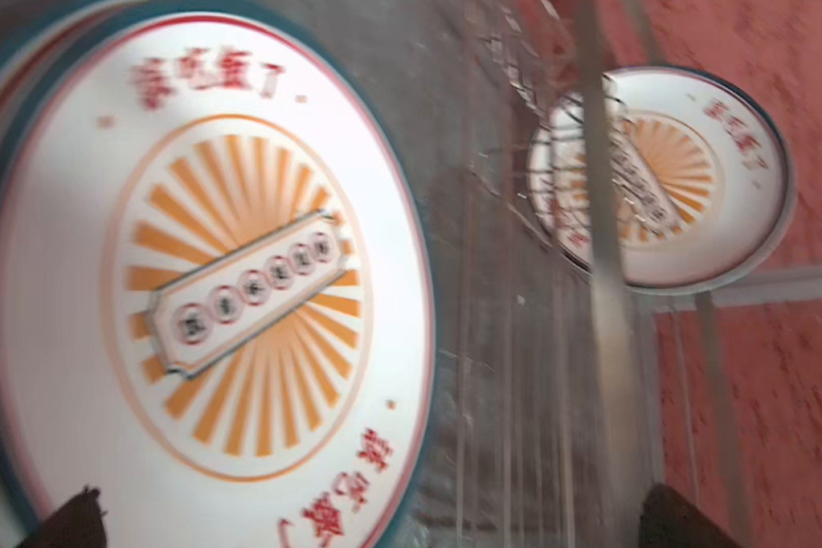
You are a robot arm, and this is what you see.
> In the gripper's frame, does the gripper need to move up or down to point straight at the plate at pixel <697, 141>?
You'd move down.
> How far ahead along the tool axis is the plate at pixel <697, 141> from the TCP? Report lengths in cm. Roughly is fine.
Around 33 centimetres forward.
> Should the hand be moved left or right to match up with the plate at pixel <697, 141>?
Confirmed: right.
